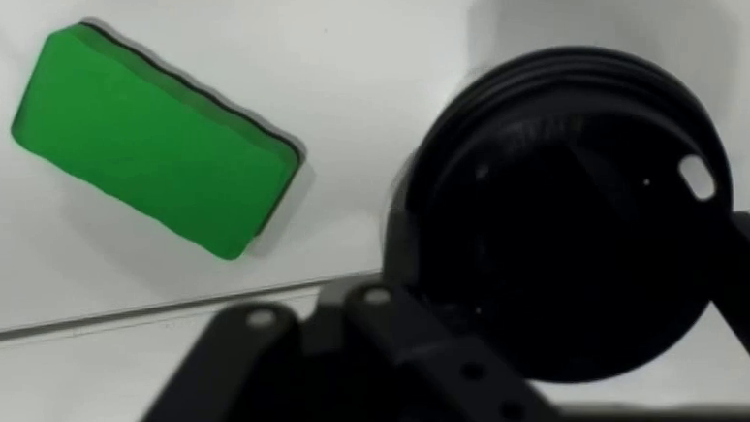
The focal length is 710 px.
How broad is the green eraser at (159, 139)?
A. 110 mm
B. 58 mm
B

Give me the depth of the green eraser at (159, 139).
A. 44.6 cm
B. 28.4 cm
B

